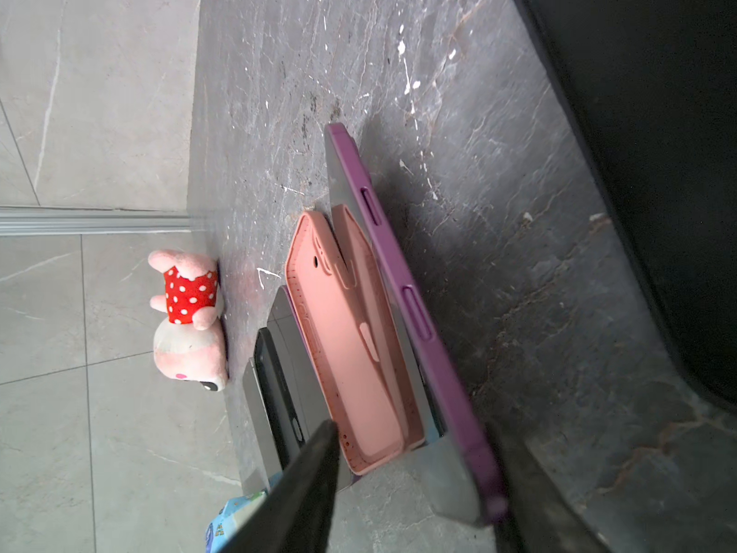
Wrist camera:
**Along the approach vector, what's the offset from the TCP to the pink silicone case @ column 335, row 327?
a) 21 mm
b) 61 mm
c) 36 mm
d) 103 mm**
d

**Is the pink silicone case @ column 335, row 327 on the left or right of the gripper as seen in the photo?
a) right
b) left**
b

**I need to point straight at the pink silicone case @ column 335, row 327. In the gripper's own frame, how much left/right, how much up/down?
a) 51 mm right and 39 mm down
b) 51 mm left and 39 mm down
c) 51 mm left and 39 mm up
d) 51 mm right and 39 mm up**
b

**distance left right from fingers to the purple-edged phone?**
15 mm right.

